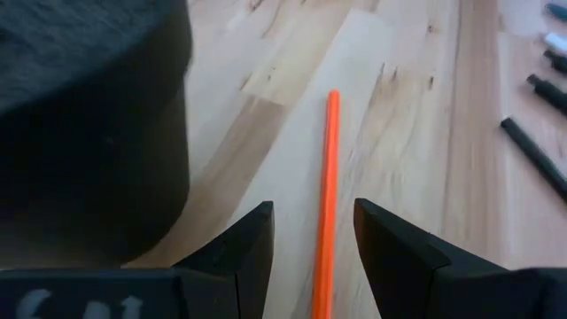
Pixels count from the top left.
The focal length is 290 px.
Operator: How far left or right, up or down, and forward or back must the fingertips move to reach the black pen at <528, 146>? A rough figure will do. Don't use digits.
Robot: right: fourteen centimetres, then up: zero centimetres, then forward: seven centimetres
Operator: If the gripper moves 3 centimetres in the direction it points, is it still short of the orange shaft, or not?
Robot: no
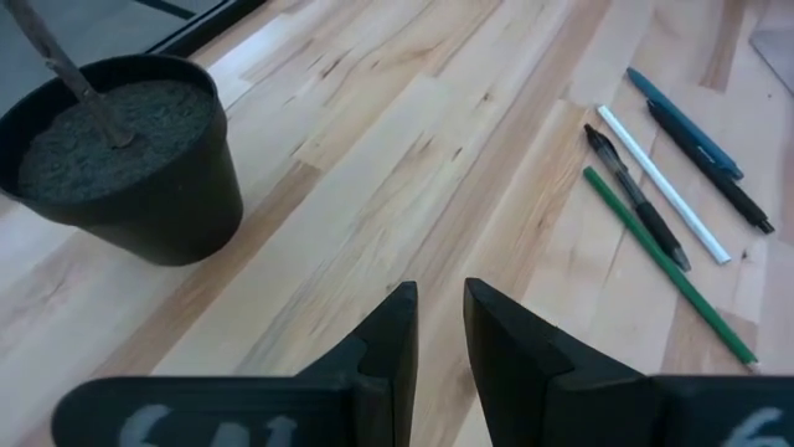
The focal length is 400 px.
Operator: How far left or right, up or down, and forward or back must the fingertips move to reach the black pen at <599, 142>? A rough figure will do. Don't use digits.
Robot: right: fifteen centimetres, then up: one centimetre, then forward: twenty-four centimetres
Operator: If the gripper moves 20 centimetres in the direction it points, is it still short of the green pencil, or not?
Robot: no
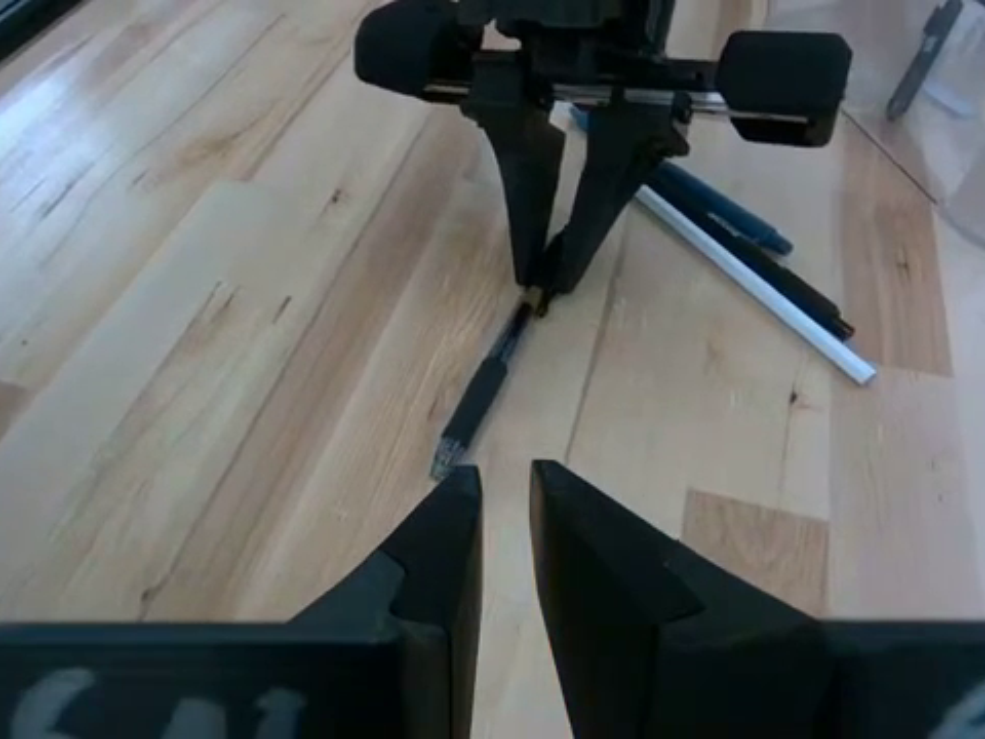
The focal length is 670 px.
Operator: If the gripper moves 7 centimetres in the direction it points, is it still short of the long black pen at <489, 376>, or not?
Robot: yes
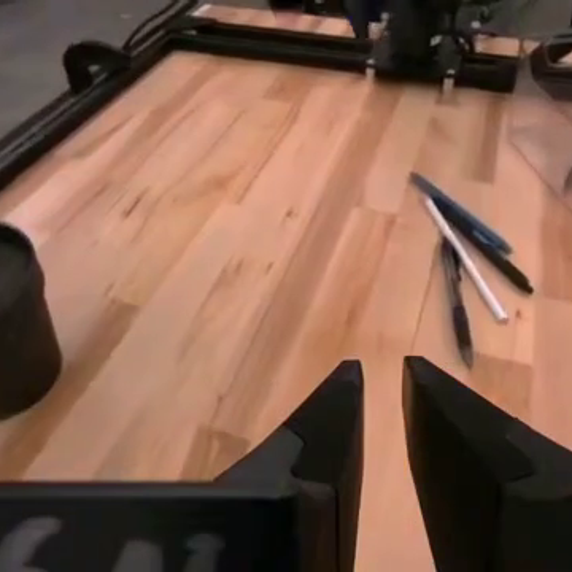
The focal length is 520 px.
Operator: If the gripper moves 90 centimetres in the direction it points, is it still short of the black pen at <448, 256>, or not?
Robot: no
